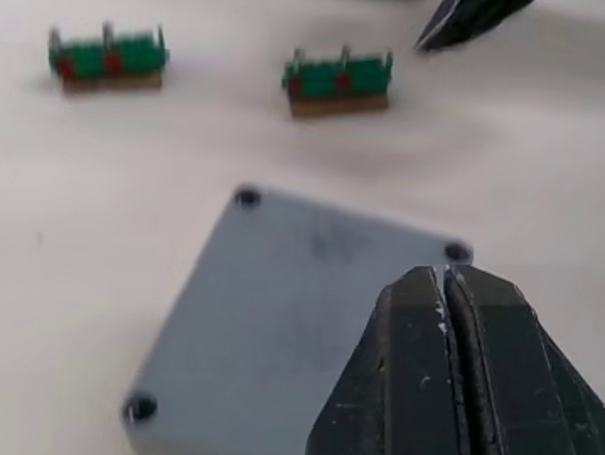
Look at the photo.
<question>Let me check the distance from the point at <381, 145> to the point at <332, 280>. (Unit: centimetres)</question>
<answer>11.5 cm.</answer>
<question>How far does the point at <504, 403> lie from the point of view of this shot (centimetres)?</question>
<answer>6.2 cm.</answer>
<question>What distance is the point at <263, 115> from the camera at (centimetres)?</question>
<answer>29.1 cm.</answer>
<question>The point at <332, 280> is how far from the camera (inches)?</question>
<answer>6.9 in.</answer>
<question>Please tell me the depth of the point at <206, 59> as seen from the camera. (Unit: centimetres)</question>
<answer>31.4 cm.</answer>
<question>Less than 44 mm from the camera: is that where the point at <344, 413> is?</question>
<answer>No.</answer>
